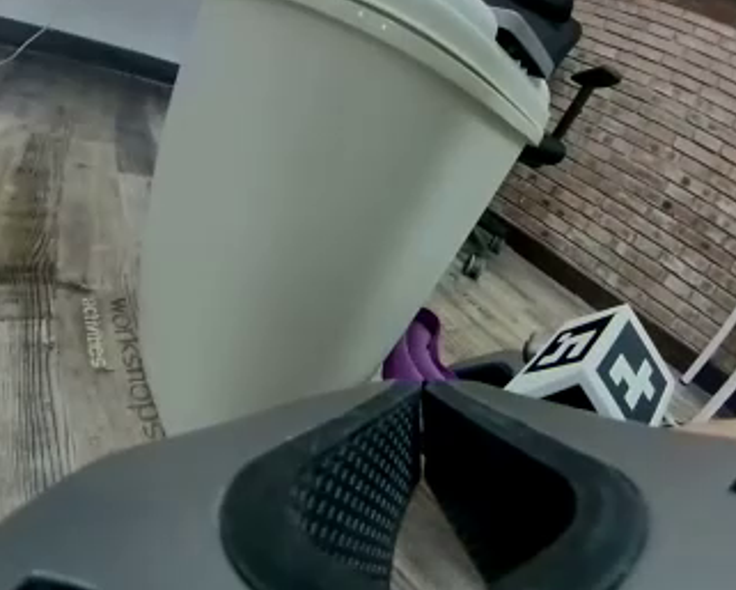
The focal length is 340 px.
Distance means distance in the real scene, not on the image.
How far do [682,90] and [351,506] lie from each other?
158.9 centimetres

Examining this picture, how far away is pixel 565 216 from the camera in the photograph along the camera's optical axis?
49.32 inches

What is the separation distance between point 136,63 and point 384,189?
5.144 feet

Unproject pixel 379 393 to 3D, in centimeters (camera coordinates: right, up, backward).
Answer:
(0.3, -3.0, -10.6)

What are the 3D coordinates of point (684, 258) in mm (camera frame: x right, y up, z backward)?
(1134, 75, -957)

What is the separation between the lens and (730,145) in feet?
2.493

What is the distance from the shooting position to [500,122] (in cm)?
14.9

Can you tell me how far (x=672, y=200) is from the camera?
0.951 m

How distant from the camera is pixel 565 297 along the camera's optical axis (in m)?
1.177

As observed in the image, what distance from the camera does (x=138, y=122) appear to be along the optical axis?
80.2 centimetres

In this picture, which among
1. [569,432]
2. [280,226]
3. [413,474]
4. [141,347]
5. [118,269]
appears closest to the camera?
[569,432]

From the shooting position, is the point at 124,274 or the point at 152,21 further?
the point at 152,21

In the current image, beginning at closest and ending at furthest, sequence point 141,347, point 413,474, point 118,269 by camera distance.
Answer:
point 413,474
point 141,347
point 118,269

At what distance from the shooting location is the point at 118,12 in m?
0.906

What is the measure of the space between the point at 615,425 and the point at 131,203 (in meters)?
0.692

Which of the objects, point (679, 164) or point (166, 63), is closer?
point (679, 164)

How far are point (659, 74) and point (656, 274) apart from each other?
2.602 ft

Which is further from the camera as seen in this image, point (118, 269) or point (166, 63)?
point (166, 63)

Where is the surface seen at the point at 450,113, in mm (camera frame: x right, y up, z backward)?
(34, 77, -131)

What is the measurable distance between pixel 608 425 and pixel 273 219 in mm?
151

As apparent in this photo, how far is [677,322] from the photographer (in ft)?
3.309

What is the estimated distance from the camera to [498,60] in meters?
0.119

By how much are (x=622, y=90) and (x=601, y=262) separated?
2.336 feet
